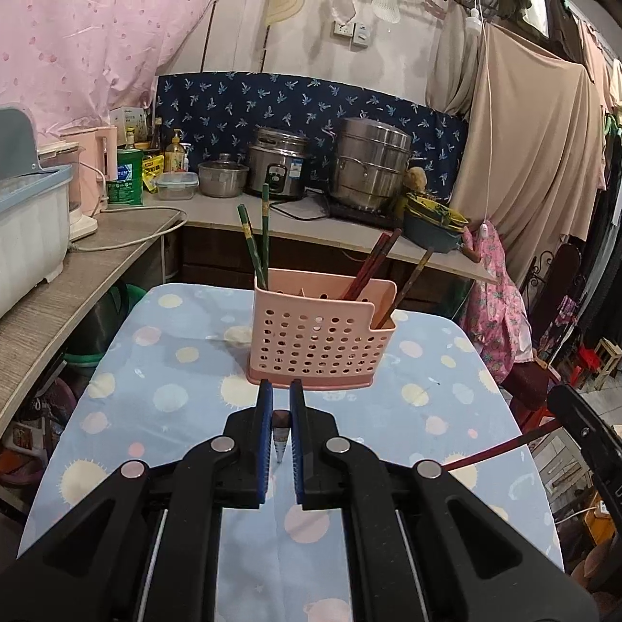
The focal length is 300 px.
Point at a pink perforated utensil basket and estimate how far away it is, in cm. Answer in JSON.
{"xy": [316, 338], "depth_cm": 35.1}
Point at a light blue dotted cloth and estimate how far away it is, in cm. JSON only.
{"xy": [166, 385], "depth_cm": 36.1}
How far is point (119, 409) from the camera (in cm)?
31.3
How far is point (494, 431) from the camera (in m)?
0.35
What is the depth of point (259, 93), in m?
1.01
